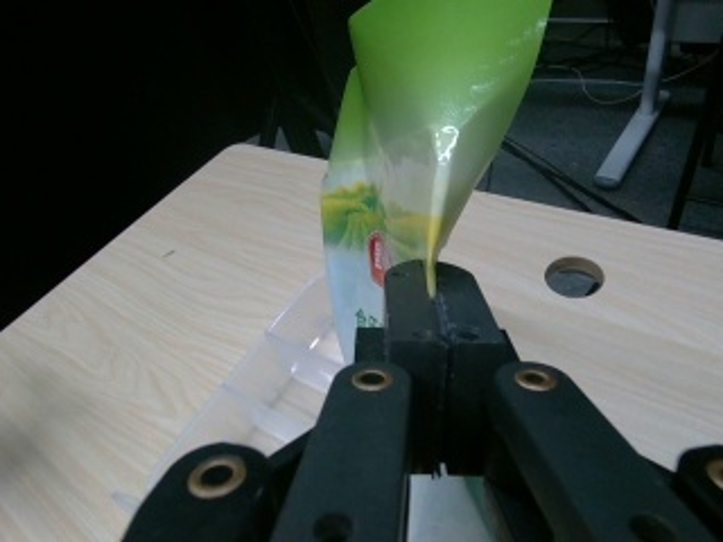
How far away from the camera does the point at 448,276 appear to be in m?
0.11

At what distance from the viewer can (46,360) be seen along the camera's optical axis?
531 millimetres

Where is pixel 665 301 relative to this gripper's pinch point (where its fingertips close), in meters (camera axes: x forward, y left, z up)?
(0.276, -0.234, -0.018)

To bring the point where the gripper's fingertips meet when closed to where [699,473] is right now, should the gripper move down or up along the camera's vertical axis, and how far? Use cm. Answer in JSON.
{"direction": "down", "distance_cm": 1.7}

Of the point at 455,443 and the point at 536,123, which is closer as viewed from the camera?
the point at 455,443

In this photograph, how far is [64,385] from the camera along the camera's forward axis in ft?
1.63

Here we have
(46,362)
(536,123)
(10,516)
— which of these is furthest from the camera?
(536,123)

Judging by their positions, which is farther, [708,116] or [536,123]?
[536,123]

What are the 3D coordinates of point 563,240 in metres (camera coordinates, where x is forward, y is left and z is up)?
(0.461, -0.193, 0.029)

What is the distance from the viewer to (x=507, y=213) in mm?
506

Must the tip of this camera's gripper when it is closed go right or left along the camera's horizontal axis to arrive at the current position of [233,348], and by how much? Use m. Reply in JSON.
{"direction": "left", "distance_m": 0.134}

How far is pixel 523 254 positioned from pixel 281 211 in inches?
11.63

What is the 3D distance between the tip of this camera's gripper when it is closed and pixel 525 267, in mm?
366

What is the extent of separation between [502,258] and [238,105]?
52.48 inches

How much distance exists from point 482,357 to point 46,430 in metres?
0.52

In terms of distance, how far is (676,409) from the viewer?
32.9 cm

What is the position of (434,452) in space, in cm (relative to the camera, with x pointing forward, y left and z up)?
(8.4, -1.3, -3.1)

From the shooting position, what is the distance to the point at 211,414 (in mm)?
369

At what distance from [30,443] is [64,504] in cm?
8.8

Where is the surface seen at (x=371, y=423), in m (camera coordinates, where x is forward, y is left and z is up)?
(0.063, -0.001, -0.020)

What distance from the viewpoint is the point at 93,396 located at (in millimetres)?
478

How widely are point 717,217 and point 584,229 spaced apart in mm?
1026

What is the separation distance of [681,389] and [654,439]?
4.5 centimetres

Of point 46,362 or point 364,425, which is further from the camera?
point 46,362

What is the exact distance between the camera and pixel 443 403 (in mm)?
82

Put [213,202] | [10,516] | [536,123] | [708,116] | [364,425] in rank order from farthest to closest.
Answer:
[536,123] > [708,116] > [213,202] > [10,516] > [364,425]

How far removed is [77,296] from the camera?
1.943 ft
